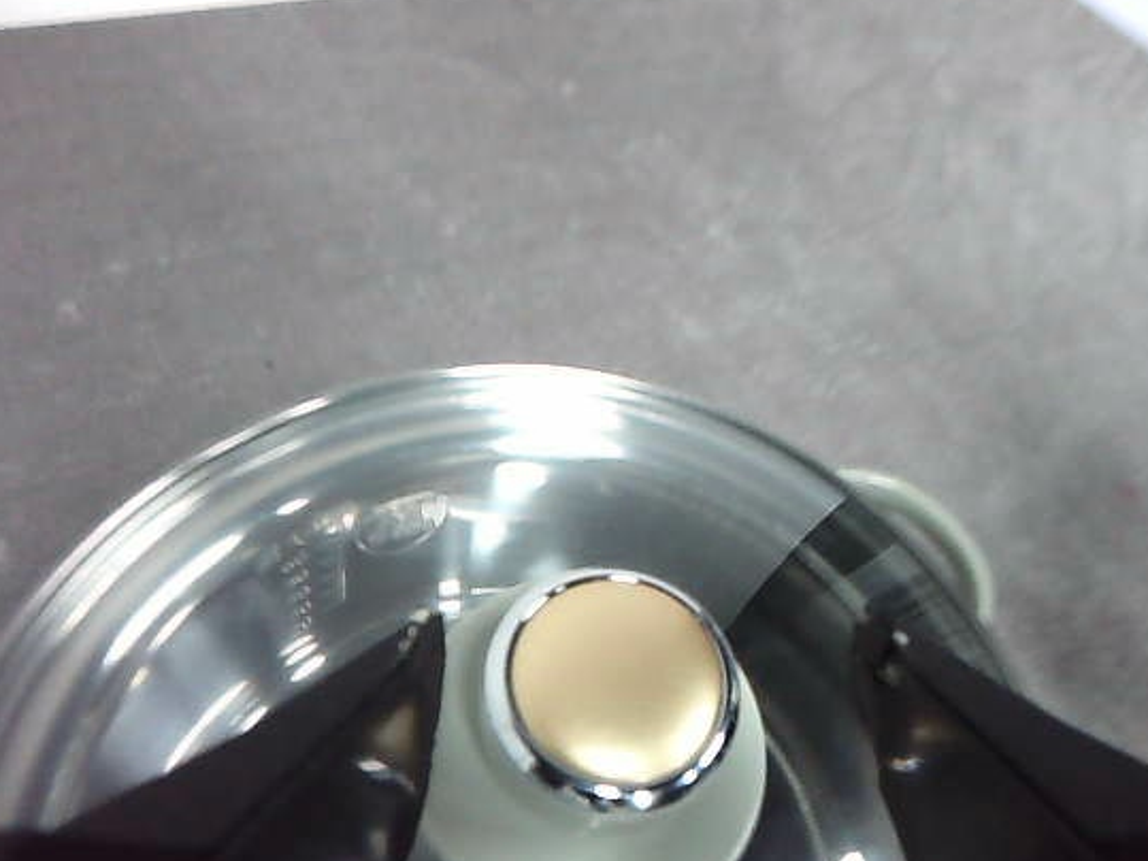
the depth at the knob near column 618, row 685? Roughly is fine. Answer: around 17 centimeters
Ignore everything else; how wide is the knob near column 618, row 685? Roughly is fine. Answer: around 4 centimeters
